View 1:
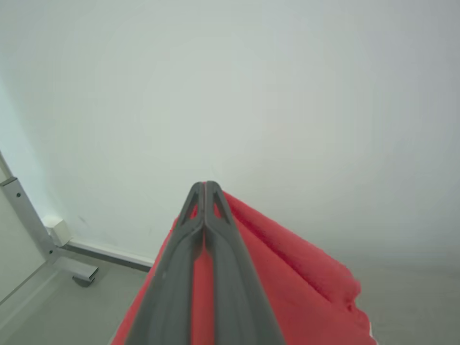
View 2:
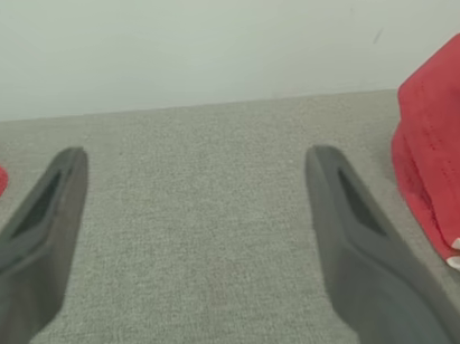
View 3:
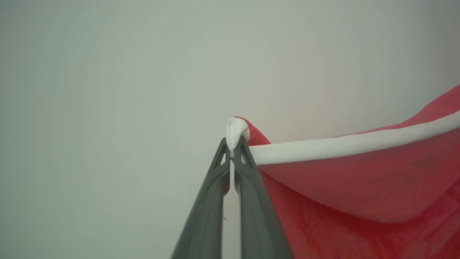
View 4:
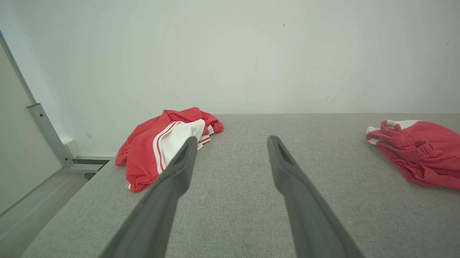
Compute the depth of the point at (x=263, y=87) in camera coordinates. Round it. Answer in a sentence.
Relative to the camera, the point at (x=263, y=87) sits at a depth of 65 cm.

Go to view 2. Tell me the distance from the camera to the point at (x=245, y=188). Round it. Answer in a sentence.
The distance between the lens and the point at (x=245, y=188) is 35 cm.

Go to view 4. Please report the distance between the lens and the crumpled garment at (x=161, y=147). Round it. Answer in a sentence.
From the lens, the crumpled garment at (x=161, y=147) is about 30 cm away.

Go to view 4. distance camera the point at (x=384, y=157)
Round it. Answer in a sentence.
By my estimate, the point at (x=384, y=157) is 30 cm from the camera.

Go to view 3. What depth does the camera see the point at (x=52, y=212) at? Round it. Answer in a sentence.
In camera coordinates, the point at (x=52, y=212) has a depth of 23 cm.

